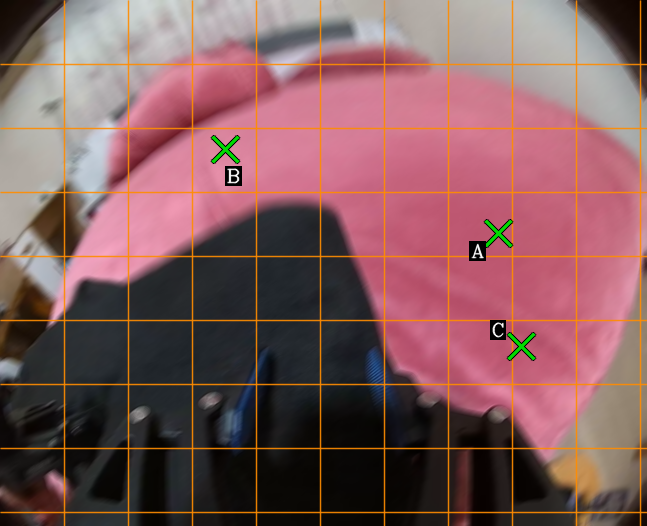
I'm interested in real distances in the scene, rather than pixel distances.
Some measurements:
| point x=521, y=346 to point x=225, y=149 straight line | 53.4 centimetres |
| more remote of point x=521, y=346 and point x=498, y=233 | point x=498, y=233 |
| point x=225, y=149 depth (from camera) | 44.3 centimetres |
